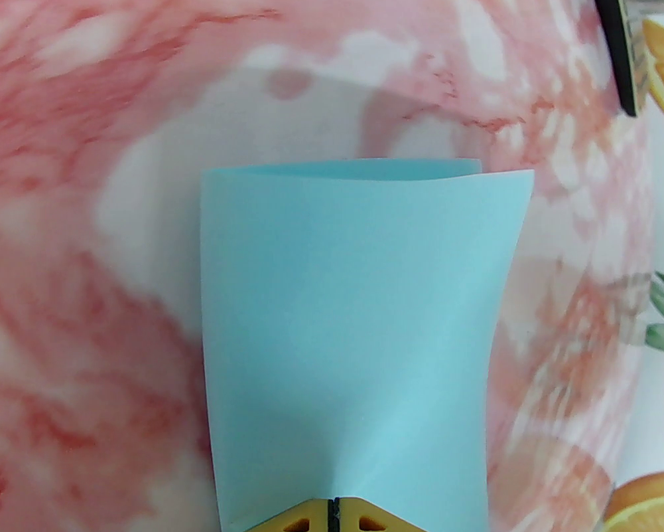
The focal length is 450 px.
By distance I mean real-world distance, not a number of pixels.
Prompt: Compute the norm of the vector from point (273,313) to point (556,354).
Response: Close to 15.9 centimeters.

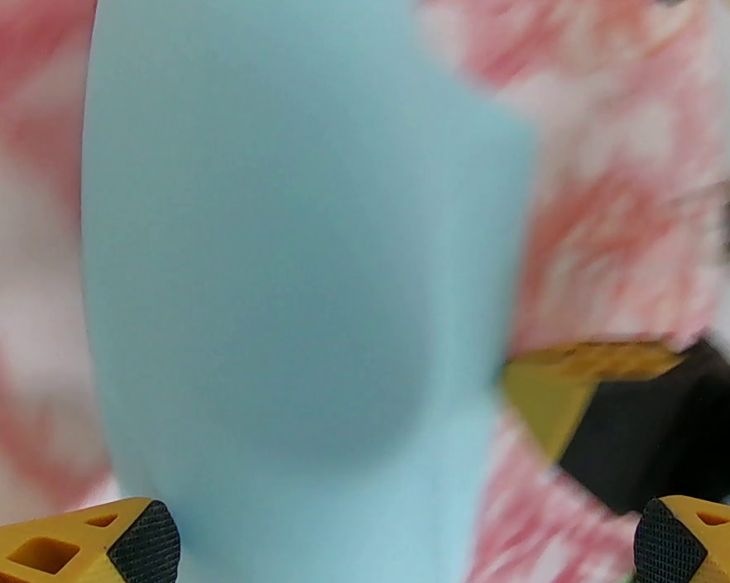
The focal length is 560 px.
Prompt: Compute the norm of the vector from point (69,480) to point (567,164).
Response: Close to 21.6 centimeters.

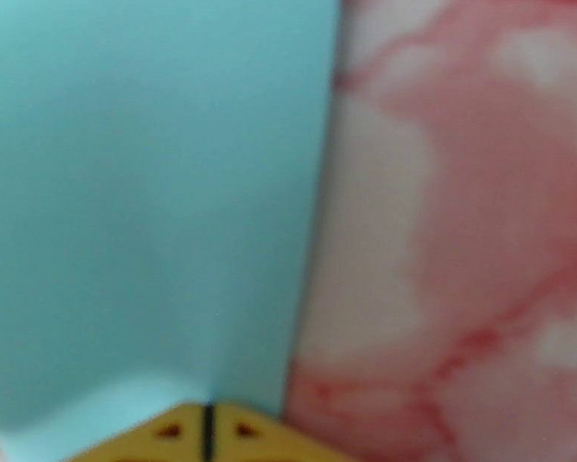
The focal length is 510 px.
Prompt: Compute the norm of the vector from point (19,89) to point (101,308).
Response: Close to 5.6 centimeters.

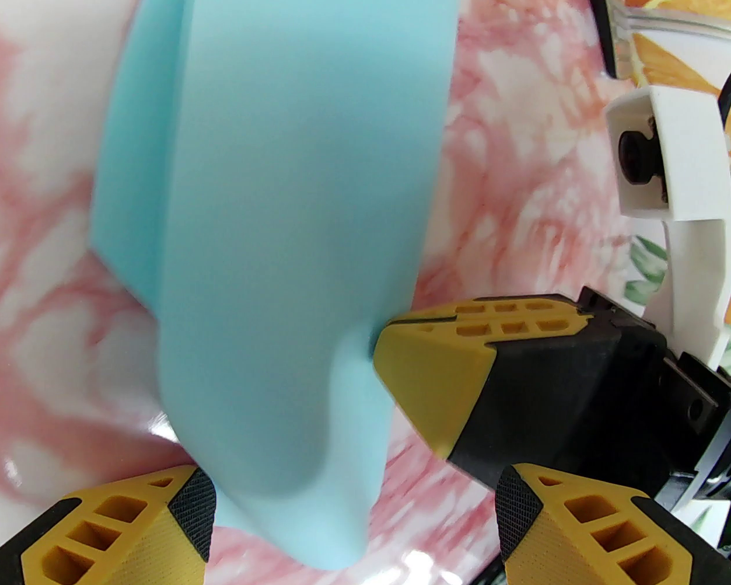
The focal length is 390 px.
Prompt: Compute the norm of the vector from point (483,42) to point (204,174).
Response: Close to 13.0 centimeters.

